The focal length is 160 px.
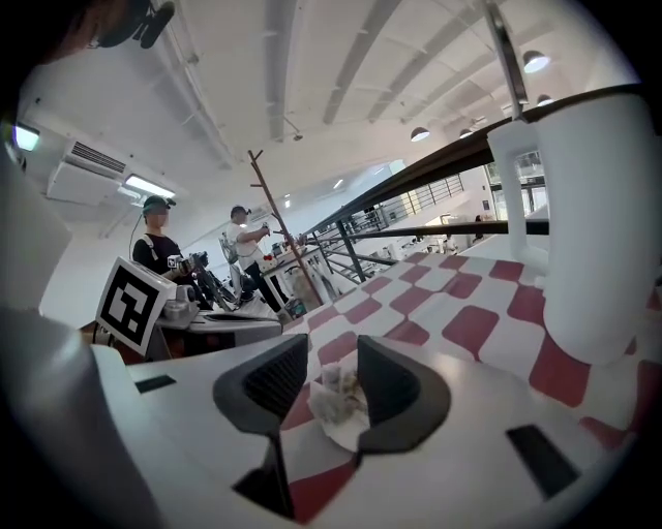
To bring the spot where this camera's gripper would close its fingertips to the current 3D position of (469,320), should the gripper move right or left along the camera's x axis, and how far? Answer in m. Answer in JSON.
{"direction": "right", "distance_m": 0.213}

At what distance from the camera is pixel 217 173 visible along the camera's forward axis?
3.136m

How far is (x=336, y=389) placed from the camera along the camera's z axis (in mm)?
158

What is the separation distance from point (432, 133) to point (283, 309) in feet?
23.378

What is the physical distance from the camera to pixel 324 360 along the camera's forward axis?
0.246 meters

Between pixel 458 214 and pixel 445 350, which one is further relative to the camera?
pixel 458 214

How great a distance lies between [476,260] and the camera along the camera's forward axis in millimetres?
292

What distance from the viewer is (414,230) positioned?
0.589m

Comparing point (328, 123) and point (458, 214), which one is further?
point (458, 214)

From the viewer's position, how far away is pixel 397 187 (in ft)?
1.714

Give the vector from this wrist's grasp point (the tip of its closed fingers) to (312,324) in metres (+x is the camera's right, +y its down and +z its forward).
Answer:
(-0.042, 0.108, 0.263)

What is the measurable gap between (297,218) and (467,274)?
531.2 centimetres

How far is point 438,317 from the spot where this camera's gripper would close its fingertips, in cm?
22.0

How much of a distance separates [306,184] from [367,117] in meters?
2.815

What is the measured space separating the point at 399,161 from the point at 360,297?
228.12 inches

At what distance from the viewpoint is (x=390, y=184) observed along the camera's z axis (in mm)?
544

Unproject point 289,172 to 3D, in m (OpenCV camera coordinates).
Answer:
(-1.165, -2.379, 3.766)

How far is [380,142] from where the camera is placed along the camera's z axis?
13.344ft

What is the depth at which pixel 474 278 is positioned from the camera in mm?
250

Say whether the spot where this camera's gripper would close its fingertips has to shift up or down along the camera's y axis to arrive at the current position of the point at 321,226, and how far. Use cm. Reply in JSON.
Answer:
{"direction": "up", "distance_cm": 46.6}

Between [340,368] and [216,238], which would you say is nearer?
[340,368]

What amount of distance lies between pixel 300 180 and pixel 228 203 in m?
2.019

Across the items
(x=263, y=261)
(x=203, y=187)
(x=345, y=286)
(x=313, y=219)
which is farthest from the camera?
(x=313, y=219)

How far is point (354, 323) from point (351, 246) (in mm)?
1083

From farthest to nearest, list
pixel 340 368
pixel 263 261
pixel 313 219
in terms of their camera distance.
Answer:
pixel 313 219 > pixel 263 261 > pixel 340 368

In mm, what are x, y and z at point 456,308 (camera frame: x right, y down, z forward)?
(209, 81, 216)

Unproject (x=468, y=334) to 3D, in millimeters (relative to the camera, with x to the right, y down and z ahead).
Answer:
(189, 103, 164)
